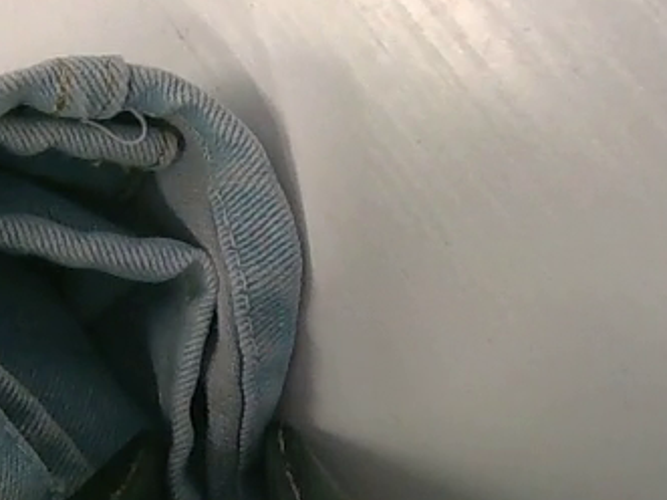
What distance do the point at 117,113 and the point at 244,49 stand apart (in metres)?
0.023

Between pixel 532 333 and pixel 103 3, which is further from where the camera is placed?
pixel 103 3

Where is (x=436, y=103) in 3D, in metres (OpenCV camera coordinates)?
(0.013, -0.019, 0.111)

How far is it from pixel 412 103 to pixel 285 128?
0.078 ft

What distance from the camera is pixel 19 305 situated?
0.133 metres

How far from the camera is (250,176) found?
124 millimetres

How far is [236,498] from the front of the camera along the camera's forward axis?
0.444 feet

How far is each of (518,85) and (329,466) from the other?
0.073m

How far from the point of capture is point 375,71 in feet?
0.380

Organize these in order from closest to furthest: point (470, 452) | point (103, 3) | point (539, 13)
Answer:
point (539, 13) → point (470, 452) → point (103, 3)

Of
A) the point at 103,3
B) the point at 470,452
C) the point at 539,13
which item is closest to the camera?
the point at 539,13

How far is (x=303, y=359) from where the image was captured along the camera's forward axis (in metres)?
0.138

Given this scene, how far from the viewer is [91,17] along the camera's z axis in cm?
15.3

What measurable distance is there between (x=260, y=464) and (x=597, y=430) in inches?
2.22

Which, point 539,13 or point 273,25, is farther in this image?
point 273,25

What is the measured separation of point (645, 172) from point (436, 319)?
1.41 inches

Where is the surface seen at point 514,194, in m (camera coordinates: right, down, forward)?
(0.023, -0.007, 0.107)

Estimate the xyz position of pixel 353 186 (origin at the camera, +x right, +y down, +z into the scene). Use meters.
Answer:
(0.003, -0.009, 0.123)

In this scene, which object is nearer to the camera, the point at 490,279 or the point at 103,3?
the point at 490,279

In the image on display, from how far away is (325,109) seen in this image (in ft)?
0.403

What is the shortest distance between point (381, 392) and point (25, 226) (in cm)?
6.3

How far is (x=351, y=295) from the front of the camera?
12.8 centimetres

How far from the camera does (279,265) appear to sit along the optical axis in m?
0.127
